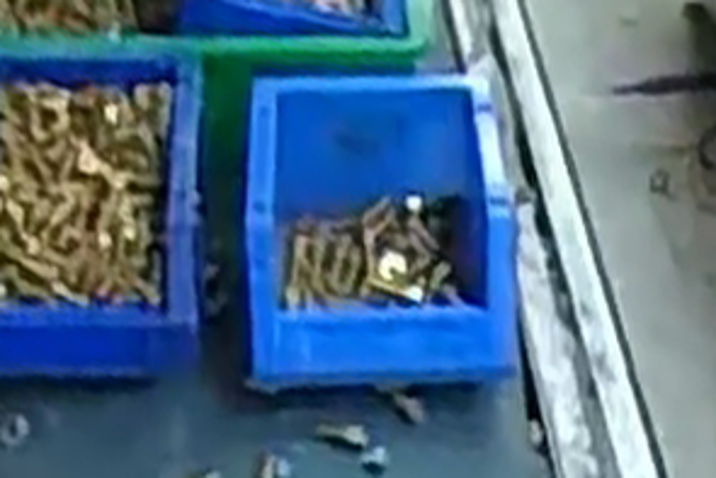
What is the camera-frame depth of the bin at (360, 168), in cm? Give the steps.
Opposite edges: (380, 76), (380, 385)
Real size across the line of sight ≈ 13.4 cm
Size in the image = 385 - 76 = 309 px
Focal length ≈ 1910 px
Distance = focal length · real size / size in the image = 1910 · 13.4 / 309 = 82.8 cm
